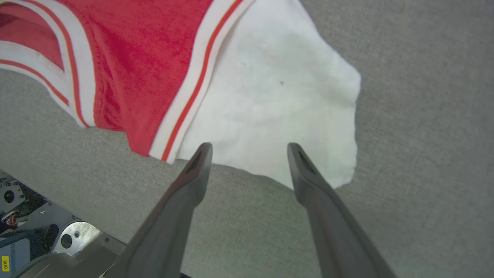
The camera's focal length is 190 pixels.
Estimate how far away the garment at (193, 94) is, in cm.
14.0
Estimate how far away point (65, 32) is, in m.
0.13
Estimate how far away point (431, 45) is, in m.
0.13
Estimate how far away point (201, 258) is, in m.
0.14
